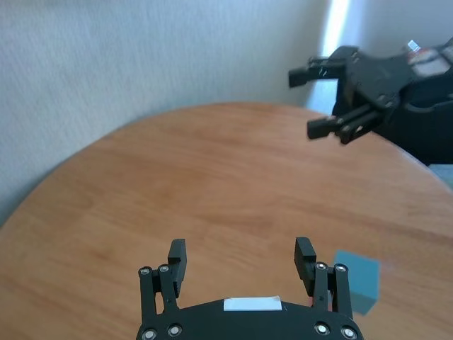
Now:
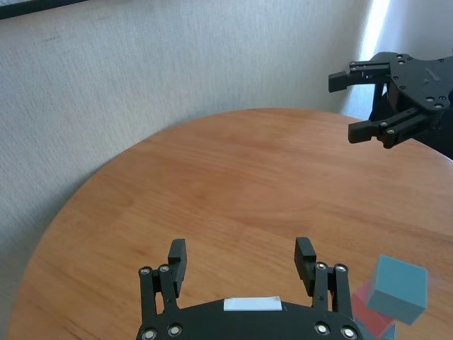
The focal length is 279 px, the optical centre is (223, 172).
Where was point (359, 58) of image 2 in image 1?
[322, 51]
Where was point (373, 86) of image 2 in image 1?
[335, 79]
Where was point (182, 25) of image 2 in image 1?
[141, 14]
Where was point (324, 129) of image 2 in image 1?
[288, 124]
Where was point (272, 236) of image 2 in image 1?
[237, 233]
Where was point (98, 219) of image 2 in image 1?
[54, 223]
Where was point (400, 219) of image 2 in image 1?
[359, 211]
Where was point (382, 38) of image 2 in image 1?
[344, 33]
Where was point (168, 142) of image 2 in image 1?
[130, 138]
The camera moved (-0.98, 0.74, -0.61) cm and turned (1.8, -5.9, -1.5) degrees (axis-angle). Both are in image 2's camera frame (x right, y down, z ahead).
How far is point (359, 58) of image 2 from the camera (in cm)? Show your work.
Same point in image 1: (322, 51)
Lens distortion: small
Without the rotation = (322, 51) rotated by (-1.8, 5.9, 1.5) degrees = (357, 59)
Shift in x = 357 - 359 = -2 px, too small to triangulate
Depth ≈ 120.5 cm
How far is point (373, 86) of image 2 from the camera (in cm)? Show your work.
Same point in image 1: (335, 79)
Lens distortion: small
Without the rotation = (335, 79) rotated by (-1.8, 5.9, 1.5) degrees = (371, 88)
Shift in x = 371 - 373 = -2 px, too small to triangulate
Depth ≈ 127.8 cm
